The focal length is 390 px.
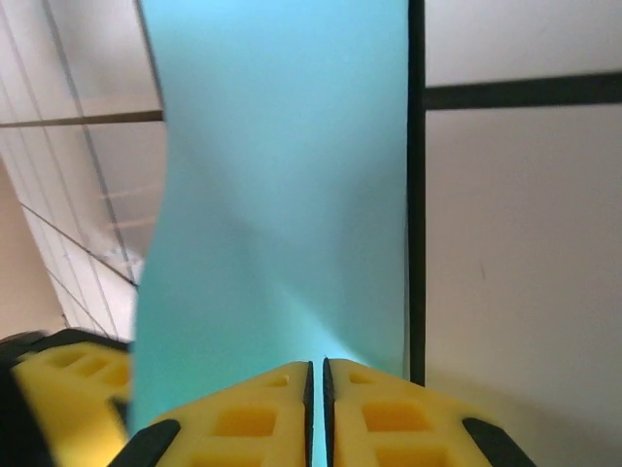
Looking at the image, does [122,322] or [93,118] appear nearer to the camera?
[93,118]

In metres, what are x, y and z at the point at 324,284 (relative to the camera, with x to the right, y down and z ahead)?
(0.004, 0.013, 0.103)

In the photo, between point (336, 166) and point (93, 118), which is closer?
point (336, 166)

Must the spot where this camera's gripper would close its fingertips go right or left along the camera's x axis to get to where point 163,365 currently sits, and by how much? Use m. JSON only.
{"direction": "left", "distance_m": 0.050}

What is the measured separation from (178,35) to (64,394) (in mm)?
114

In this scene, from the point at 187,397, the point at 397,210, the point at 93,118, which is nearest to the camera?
the point at 397,210

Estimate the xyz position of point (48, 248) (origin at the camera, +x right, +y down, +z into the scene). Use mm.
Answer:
(-327, 14, 474)

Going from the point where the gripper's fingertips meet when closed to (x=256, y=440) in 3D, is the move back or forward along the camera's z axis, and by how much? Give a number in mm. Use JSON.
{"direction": "back", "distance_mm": 35}

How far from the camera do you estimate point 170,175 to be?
142mm

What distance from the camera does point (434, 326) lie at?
3.21 inches

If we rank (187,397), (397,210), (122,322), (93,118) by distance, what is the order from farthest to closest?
(122,322) > (93,118) > (187,397) > (397,210)

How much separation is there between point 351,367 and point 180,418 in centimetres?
3.6

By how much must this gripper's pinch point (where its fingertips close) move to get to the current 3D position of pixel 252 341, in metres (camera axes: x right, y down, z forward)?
(-0.022, 0.001, 0.037)

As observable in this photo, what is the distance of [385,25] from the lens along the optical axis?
6.6 centimetres

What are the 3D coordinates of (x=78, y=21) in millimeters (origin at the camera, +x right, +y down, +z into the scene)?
(-100, -92, 163)

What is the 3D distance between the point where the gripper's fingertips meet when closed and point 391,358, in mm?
18

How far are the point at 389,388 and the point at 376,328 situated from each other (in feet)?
0.072

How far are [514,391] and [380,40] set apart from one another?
70 millimetres

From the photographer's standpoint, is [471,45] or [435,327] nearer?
[471,45]

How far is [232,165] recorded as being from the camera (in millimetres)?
116

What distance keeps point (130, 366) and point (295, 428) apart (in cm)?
8.8

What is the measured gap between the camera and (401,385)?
74 mm

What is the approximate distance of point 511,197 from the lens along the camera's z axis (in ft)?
0.201

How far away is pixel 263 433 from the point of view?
2.73 inches

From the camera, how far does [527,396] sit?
7.1cm

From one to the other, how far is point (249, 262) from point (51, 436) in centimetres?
8.6

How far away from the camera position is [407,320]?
0.087 m
